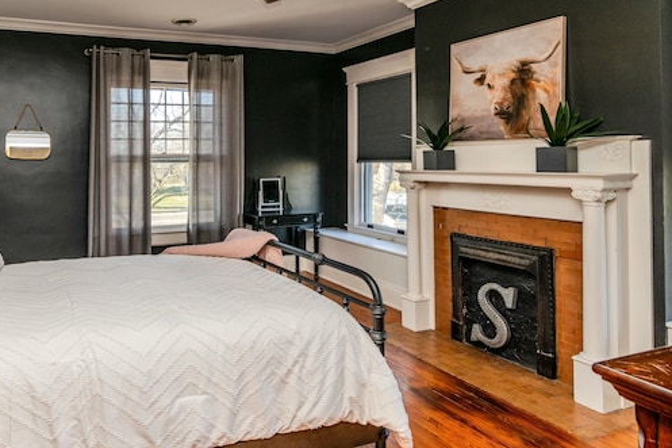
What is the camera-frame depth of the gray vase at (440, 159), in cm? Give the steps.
Opposite edges: (422, 159), (455, 159)
Real size across the view ≈ 23.3 cm
Size in the image = 455 - 422 = 33 px
Focal length ≈ 550 px
Depth = focal length * real size / size in the image = 550 * 23.3 / 33 = 388.3 cm
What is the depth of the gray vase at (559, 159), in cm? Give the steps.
Opposite edges: (535, 159), (577, 159)
Real size across the view ≈ 23.5 cm
Size in the image = 577 - 535 = 42 px
Depth = focal length * real size / size in the image = 550 * 23.5 / 42 = 307.7 cm
